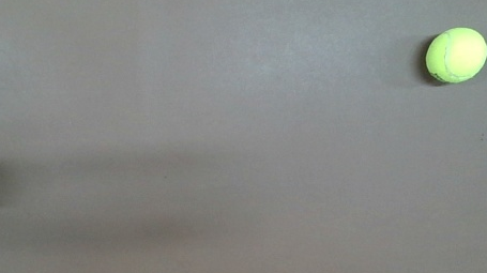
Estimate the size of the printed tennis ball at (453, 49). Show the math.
True size: about 6.3 cm
Endpoints: (445, 32), (468, 78)
Apparent size = sqrt((468 - 445)^2 + (78 - 32)^2) = 51 px
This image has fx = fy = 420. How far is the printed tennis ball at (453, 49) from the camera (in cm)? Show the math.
Distance from the camera = focal length * true size / apparent size = 420 * 6.3 / 51 = 51.9 cm
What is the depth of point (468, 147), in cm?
57.5
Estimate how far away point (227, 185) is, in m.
0.60
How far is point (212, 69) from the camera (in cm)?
56.3
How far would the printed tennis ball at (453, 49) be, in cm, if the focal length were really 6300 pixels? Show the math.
Distance from the camera = focal length * true size / apparent size = 6300 * 6.3 / 51 = 778.2 cm
